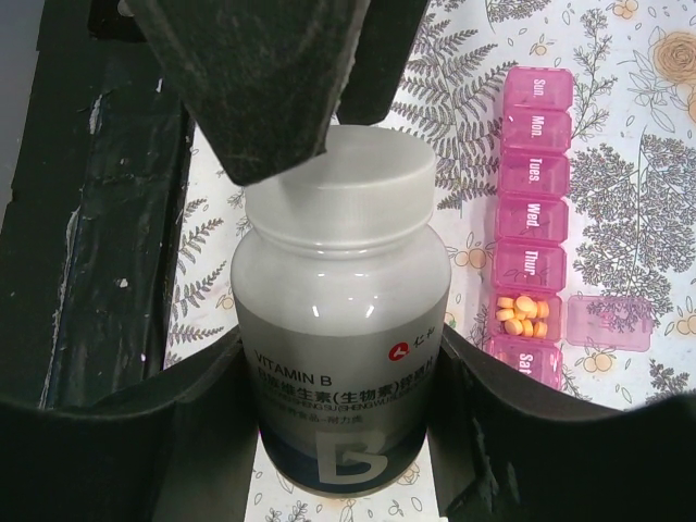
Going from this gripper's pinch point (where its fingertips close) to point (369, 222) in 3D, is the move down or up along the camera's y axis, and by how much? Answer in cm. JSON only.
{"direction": "up", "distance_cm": 2.7}

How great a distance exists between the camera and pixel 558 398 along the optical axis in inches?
2.95

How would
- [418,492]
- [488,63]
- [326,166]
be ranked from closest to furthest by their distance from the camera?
[326,166], [418,492], [488,63]

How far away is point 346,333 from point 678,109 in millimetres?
314

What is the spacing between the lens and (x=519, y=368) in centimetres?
23.1

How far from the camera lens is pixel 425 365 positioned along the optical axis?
9.7cm

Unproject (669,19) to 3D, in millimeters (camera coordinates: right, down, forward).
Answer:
(220, -169, 290)

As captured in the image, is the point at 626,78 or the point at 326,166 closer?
the point at 326,166

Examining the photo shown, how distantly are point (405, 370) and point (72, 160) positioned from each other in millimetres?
317

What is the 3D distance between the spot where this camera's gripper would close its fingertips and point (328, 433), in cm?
5.6

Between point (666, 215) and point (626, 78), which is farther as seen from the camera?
point (626, 78)

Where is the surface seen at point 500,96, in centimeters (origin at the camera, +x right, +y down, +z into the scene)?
(10.4, -11.5, 28.9)

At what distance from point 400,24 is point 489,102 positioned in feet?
0.680

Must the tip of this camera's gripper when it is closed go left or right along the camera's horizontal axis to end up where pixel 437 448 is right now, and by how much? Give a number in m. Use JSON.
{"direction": "right", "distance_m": 0.025}

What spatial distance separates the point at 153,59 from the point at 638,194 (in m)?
0.354

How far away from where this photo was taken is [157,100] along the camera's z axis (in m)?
0.313

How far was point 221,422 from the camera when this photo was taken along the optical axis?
3.57 inches

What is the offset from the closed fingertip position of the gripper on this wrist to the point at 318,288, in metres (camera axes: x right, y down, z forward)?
(-0.004, -0.015, -0.069)

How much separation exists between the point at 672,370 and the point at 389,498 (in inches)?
7.11

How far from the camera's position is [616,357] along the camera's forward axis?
0.820ft

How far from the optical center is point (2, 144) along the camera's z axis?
1.028 feet

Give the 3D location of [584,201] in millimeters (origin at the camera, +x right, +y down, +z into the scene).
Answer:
(150, -41, 270)

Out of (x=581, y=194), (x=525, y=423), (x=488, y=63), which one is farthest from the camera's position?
(x=488, y=63)

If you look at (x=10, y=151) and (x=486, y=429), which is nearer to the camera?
(x=486, y=429)

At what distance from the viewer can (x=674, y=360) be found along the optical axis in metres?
0.247

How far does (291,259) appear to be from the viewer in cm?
8.1

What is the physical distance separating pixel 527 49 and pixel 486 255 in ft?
0.494
